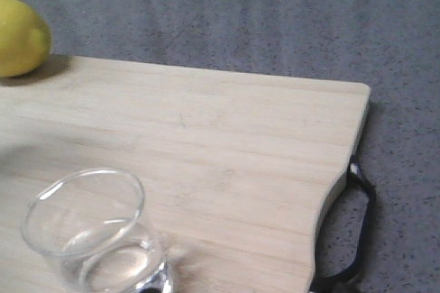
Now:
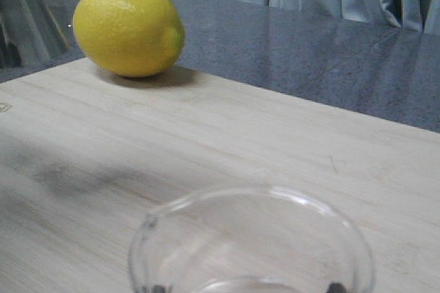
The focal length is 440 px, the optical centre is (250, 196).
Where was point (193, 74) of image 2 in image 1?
[67, 60]
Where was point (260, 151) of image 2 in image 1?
[127, 122]
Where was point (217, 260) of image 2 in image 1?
[77, 215]
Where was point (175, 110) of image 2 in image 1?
[56, 99]
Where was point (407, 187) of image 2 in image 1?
[232, 126]
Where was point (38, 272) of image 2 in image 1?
out of view
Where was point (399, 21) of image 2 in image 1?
out of view
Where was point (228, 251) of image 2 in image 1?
[82, 208]
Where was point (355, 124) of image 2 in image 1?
[201, 81]
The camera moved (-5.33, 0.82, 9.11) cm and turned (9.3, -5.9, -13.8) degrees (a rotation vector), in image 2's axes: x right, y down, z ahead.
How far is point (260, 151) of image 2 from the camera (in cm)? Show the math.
Match in image 1: (127, 122)
Lens distortion: small
With the camera's turn undone = (127, 122) rotated by (-9.3, 5.9, 13.8) degrees = (188, 174)
Parallax in x = 188 − 260 = -72 px
Pixels from centre = 188 − 250 = -62 px
Depth = (focal length × move right − pixels from centre × move ahead) / parallax = (440 × (-5.33) − (-62) × 9.11) / (-72) = (-2345.2 − (-564.82)) / (-72) = -1780.38 / (-72) = 24.7 cm
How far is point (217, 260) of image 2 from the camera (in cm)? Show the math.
Match in image 1: (77, 215)
Lens distortion: small
With the camera's turn undone = (77, 215) rotated by (-9.3, 5.9, 13.8) degrees = (117, 249)
Parallax in x = 117 − 217 = -100 px
Pixels from centre = 117 − 250 = -133 px
Depth = (focal length × move right − pixels from centre × move ahead) / parallax = (440 × (-5.33) − (-133) × 9.11) / (-100) = (-2345.2 − (-1211.63)) / (-100) = -1133.57 / (-100) = 11.3 cm
